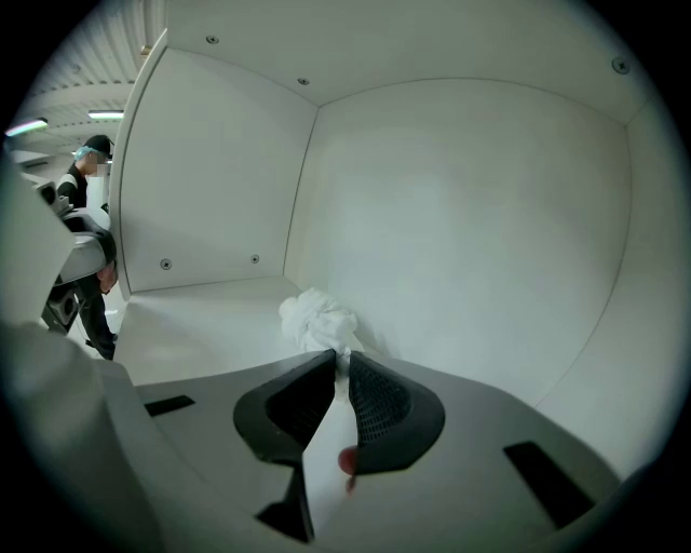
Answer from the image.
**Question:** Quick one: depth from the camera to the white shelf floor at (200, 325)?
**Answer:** 5.1 inches

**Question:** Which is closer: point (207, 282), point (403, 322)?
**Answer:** Point (403, 322)

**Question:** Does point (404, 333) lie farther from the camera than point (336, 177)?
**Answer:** No

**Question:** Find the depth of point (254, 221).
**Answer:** 8.6 inches

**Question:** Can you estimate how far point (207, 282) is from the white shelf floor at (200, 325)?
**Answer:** 3.6 inches

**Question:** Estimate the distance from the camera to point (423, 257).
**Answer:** 5.5 inches

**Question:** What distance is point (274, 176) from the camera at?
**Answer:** 8.3 inches

